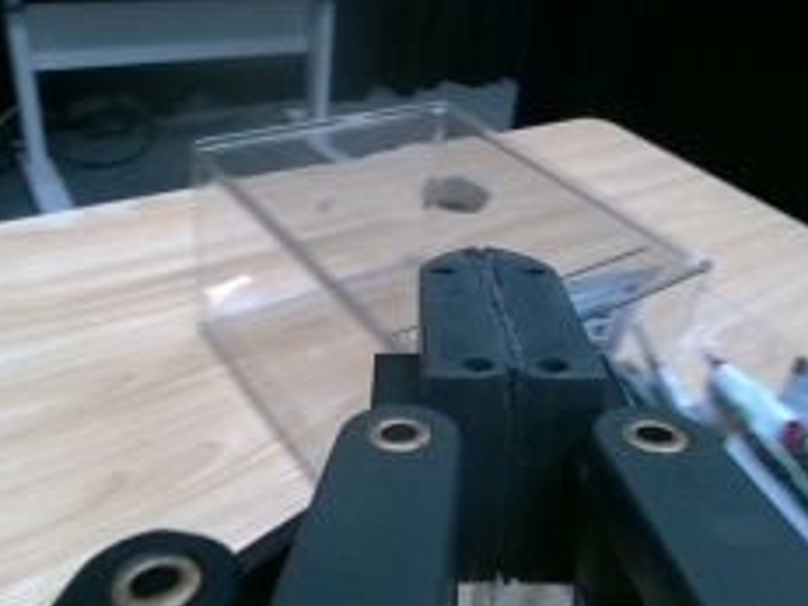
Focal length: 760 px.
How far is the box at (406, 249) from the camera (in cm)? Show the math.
Real size ≈ 20.4 cm
Endpoints: (203, 330), (571, 185)
Size in pixels = √((571 - 203)² + (330 - 185)²) = 396 px
Distance = focal length · real size / size in pixels = 760 · 20.4 / 396 = 39.2 cm
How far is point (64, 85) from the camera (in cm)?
197.1
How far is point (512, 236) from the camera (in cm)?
41.7
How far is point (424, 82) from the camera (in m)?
2.500
